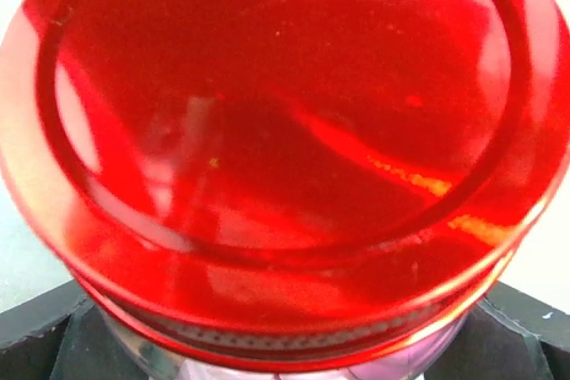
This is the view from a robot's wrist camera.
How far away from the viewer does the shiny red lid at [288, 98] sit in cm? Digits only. 5.6
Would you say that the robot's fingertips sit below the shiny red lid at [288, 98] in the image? yes
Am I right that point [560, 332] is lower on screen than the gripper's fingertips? yes
